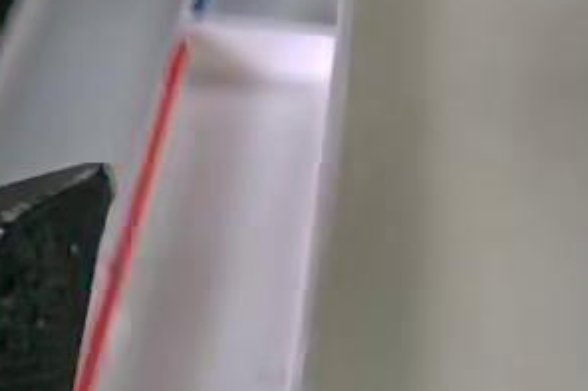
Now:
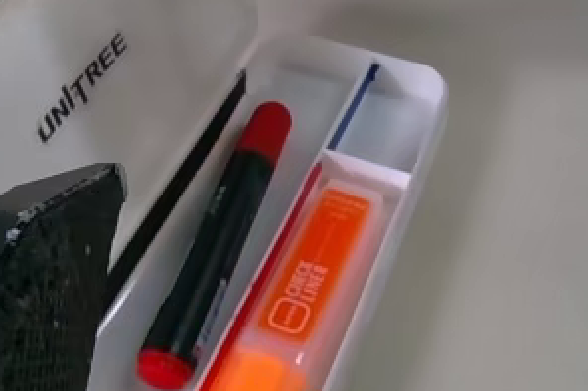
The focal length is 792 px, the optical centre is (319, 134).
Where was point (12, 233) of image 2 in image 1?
on the gripper
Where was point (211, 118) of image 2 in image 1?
out of view
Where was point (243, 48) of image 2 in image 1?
out of view
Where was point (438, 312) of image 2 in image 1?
[419, 230]
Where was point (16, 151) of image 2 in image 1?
out of view
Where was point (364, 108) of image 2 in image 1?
out of view
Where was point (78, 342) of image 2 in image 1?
on the gripper
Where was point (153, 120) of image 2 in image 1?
out of view
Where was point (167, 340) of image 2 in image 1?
out of view
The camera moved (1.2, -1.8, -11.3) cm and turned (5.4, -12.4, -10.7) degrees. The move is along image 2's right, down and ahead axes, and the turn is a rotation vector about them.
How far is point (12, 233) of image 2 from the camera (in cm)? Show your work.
In image 1: it moves with the camera, so can't triangulate
Depth: about 7.2 cm
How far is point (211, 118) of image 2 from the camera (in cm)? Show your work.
In image 1: out of view, so can't triangulate
Depth: about 32.1 cm
